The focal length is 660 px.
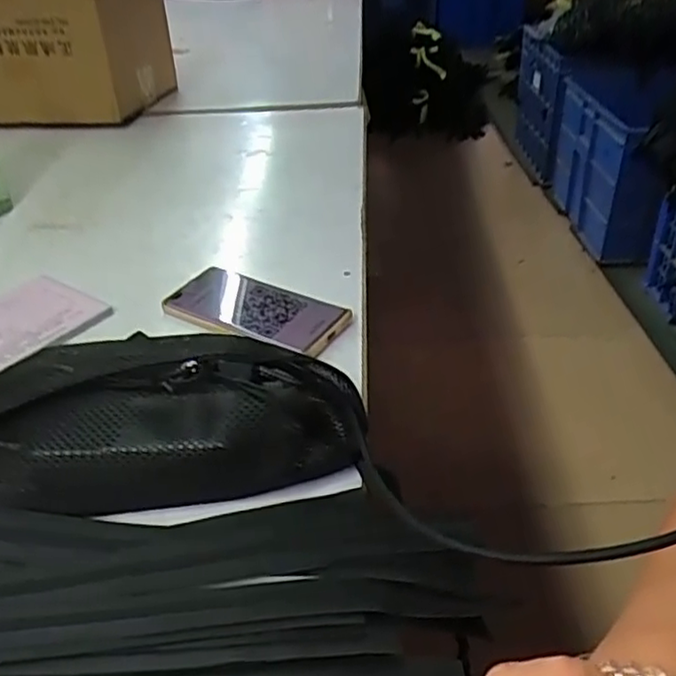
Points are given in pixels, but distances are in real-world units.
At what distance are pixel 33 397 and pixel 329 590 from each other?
8.47 inches

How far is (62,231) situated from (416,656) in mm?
607

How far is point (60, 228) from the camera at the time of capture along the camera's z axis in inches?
29.54

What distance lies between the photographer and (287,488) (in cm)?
42.2

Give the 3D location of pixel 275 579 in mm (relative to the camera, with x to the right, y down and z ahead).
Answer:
(-36, 137, 375)

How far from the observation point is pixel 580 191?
218.2 centimetres

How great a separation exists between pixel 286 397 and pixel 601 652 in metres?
0.211

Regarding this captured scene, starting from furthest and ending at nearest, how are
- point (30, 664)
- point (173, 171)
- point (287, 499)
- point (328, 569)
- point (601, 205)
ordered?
point (601, 205)
point (173, 171)
point (287, 499)
point (328, 569)
point (30, 664)

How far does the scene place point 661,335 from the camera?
1.809 m

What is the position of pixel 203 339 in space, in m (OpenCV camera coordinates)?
(-0.103, 0.001, 0.505)

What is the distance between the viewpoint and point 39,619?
0.351 m

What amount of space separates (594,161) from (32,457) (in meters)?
2.083

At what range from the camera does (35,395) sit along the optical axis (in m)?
0.409

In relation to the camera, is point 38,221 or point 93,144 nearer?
point 38,221

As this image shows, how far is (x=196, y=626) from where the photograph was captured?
0.344m

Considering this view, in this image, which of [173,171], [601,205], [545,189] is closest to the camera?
[173,171]

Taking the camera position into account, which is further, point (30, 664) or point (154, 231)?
point (154, 231)

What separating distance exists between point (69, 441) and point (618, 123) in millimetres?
2090

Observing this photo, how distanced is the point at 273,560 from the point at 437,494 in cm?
178.3

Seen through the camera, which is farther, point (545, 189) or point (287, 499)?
point (545, 189)

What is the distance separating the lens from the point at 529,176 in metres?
2.699

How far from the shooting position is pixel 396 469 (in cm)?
203.8

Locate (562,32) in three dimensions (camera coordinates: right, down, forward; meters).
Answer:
(0.863, -1.172, 2.532)
